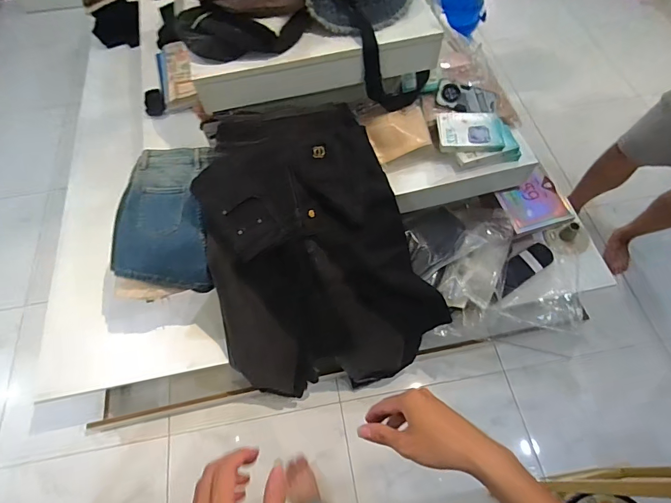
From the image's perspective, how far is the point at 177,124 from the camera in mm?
1206

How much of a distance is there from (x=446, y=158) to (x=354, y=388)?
83.5 centimetres

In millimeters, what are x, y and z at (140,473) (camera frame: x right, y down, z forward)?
(-651, 741, 1335)

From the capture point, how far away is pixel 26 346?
1.558 m

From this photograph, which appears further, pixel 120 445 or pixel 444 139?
pixel 120 445

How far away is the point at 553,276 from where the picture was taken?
126.7cm

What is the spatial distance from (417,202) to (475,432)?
81.6cm

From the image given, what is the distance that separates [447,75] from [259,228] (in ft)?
2.413

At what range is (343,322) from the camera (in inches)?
45.19

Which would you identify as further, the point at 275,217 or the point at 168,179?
the point at 168,179

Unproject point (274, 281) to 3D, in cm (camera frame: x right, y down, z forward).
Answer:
(-15.4, 7.5, 100.3)

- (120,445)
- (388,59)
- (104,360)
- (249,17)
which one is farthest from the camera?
(120,445)

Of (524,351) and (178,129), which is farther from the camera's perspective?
(524,351)

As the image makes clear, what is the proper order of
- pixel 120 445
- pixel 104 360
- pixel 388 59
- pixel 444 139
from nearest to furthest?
pixel 388 59
pixel 444 139
pixel 104 360
pixel 120 445

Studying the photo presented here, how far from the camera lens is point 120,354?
3.989 feet

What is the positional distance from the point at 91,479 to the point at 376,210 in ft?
4.226

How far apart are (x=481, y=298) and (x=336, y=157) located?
0.577 meters

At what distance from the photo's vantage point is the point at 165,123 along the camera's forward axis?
48.49 inches

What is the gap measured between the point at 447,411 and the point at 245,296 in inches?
27.85

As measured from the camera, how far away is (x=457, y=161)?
109.3cm

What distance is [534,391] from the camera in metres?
1.406

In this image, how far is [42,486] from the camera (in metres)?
1.318

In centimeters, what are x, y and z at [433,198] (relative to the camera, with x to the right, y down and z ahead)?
(28.5, -15.2, 115.7)
